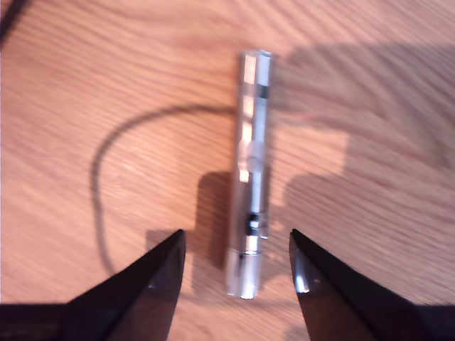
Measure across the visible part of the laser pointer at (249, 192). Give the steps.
Actual span ≈ 11.1 cm
Endpoints: (242, 298), (260, 50)
Span in pixels = sqrt((260 - 242)^2 + (298 - 50)^2) = 249 px
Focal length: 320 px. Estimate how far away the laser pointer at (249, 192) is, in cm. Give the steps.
Depth = focal length * actual span / span in pixels = 320 * 11.1 / 249 = 14.3 cm
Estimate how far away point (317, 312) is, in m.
0.101
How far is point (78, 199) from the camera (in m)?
0.161
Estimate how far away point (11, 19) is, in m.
0.150
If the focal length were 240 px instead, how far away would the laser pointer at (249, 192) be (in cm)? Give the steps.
Depth = focal length * actual span / span in pixels = 240 * 11.1 / 249 = 10.7 cm
